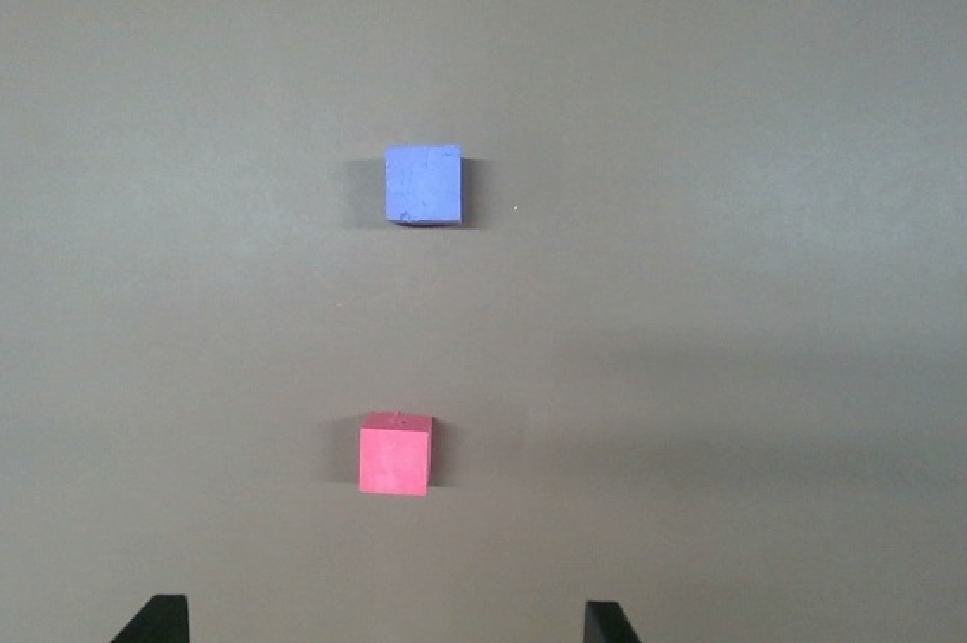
[INFO] fingertip plane to the block located at column 421, row 171 (centimeters): 40
[INFO] the block located at column 421, row 171 alignment move from the gripper's centerline (centimeters): right 0, then up 20
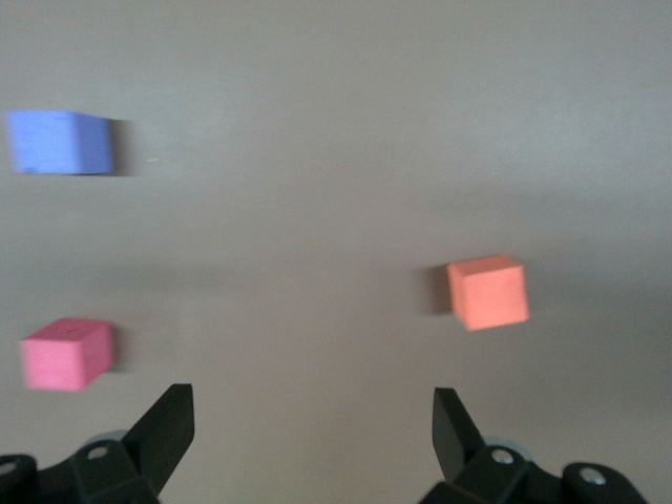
[INFO] fingertip plane to the small matte orange foam cube located at column 488, row 296 (centimeters): 25
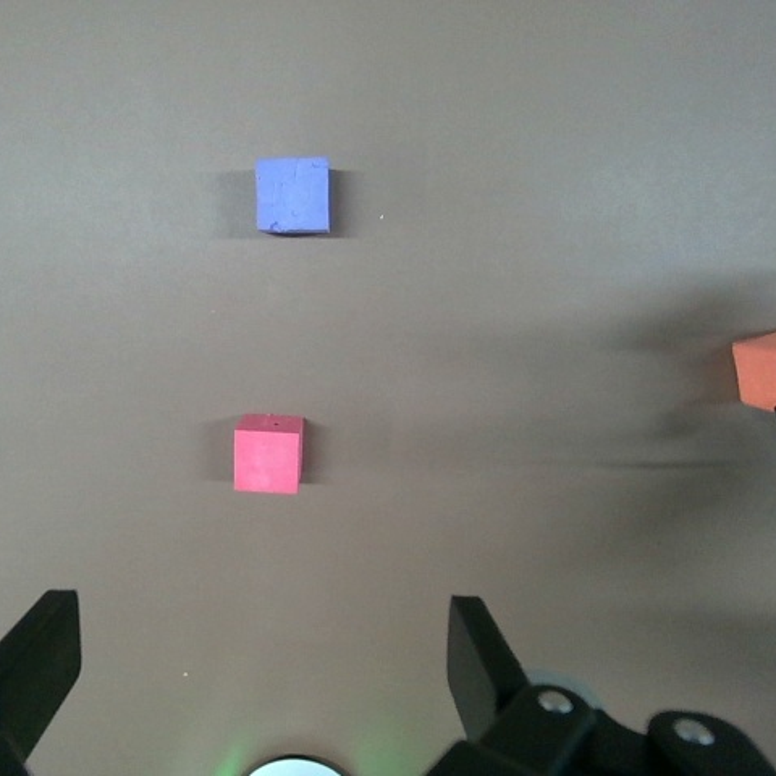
[INFO] fingertip plane to the block located at column 293, row 185 (centimeters): 38
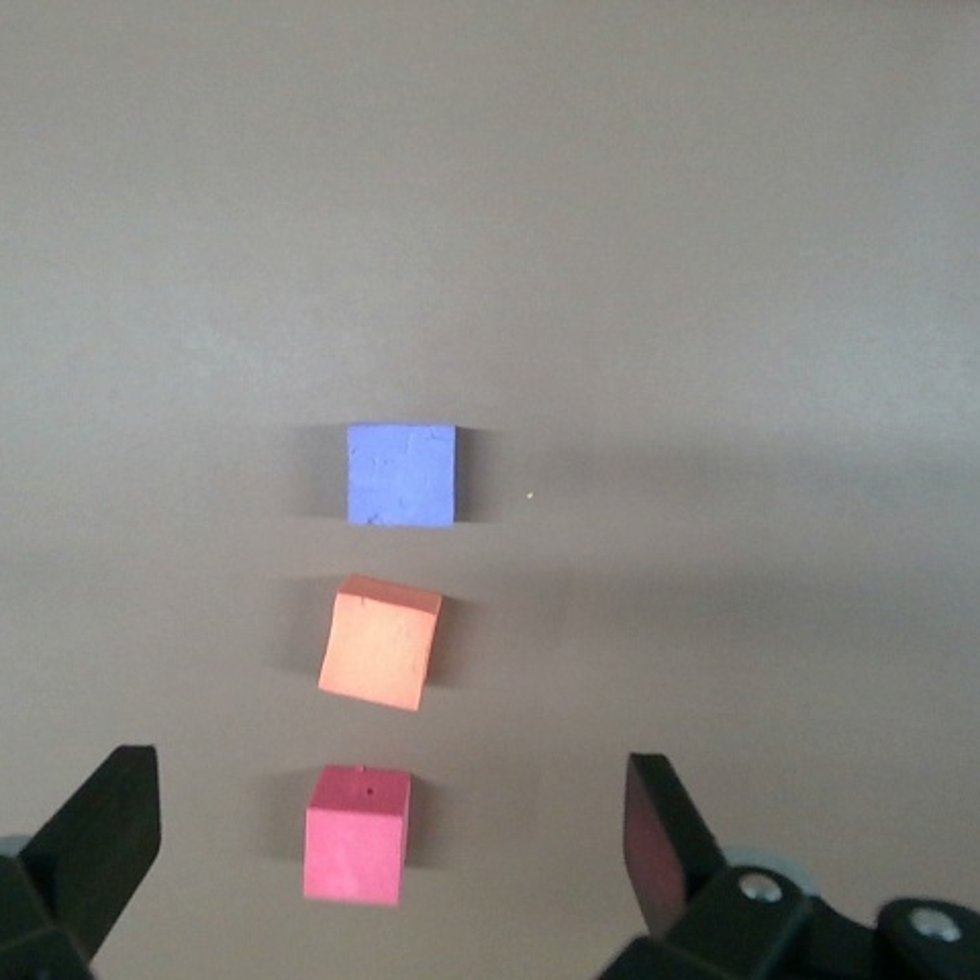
[INFO] fingertip plane to the small matte orange foam cube (centimeters): 30
